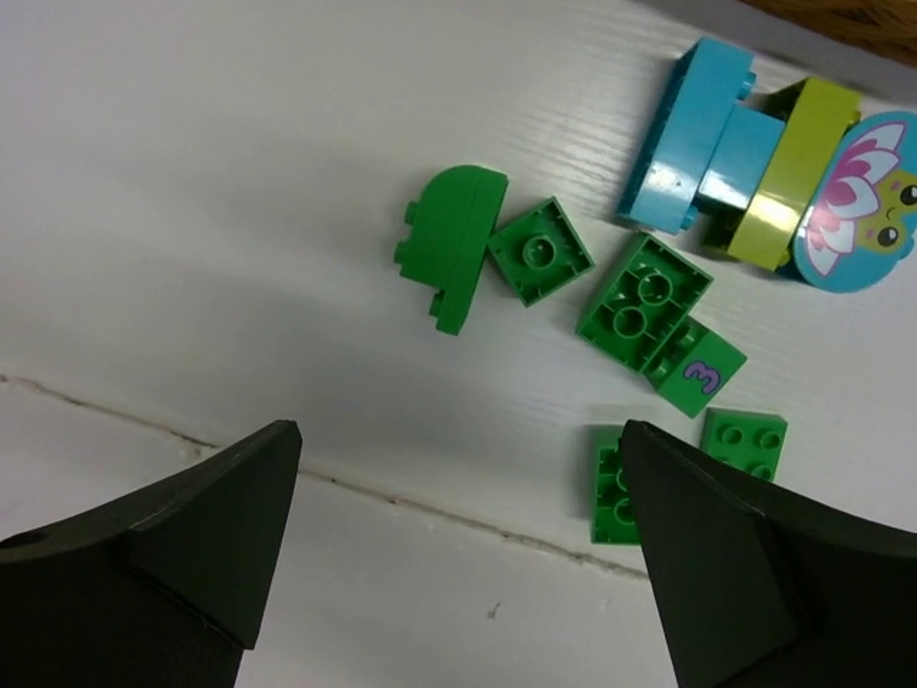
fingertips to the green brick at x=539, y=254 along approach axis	9.4 cm
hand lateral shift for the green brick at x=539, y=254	3.2 cm to the right
